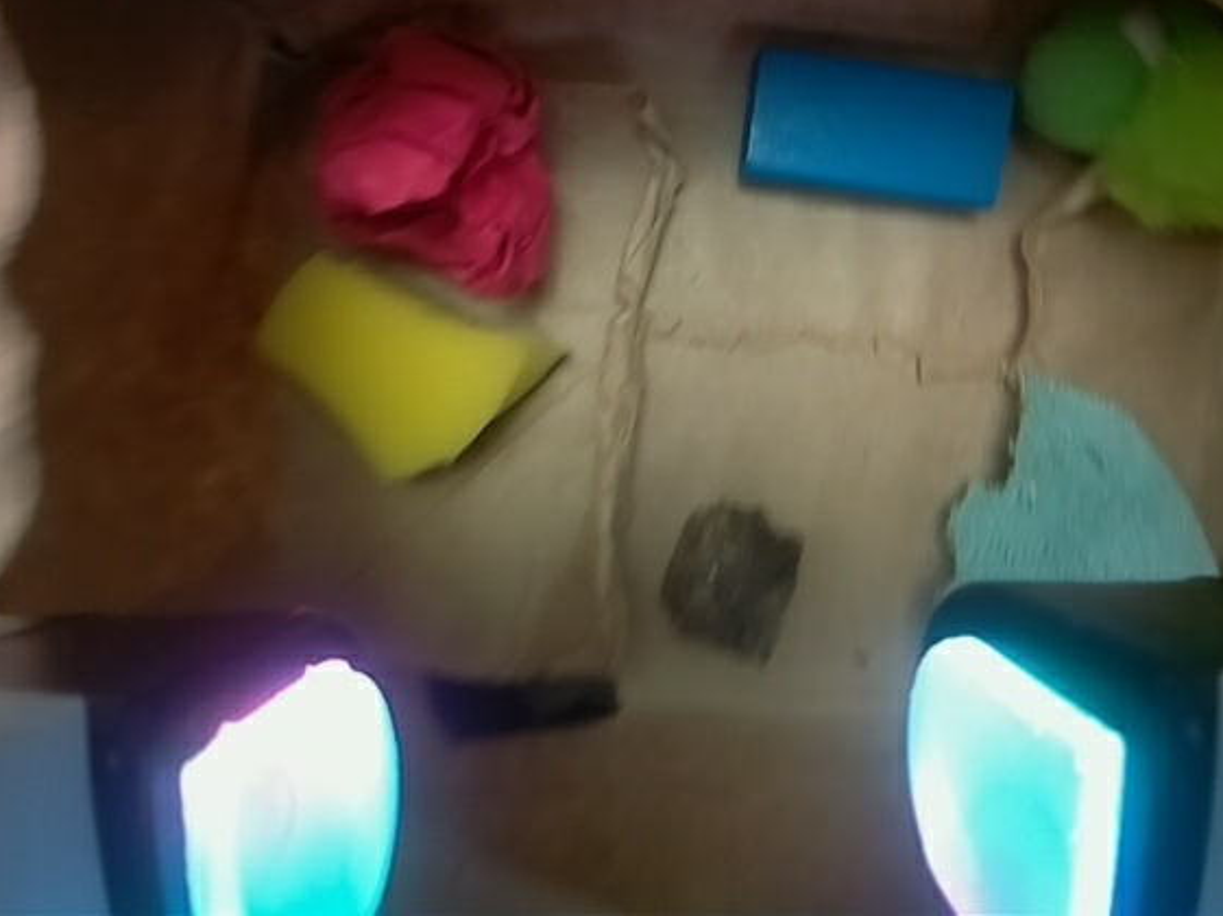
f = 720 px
From this photo, how wide is the bright blue rigid block located at x=836, y=125? about 3.1 cm
longest dimension the bright blue rigid block located at x=836, y=125 about 6.1 cm
Please determine how far apart the blue cloth located at x=1093, y=507 and the bright blue rigid block located at x=836, y=125 are. about 11.0 cm
